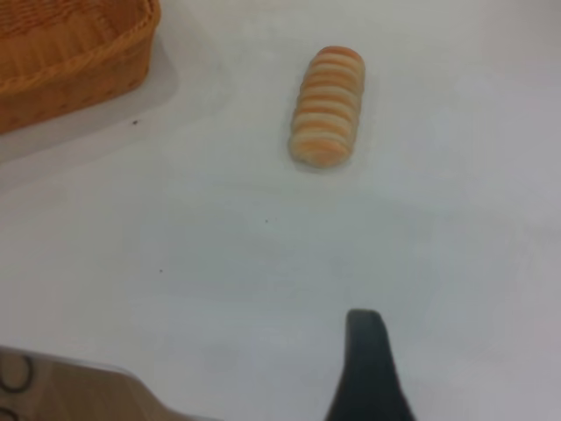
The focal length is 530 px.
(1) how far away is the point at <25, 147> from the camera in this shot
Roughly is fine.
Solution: Around 533 millimetres.
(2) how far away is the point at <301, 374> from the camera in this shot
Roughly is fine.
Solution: Around 421 millimetres.
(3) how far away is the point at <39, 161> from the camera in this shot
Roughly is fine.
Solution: Around 524 millimetres.
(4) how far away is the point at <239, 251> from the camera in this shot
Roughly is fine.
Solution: Around 476 millimetres.
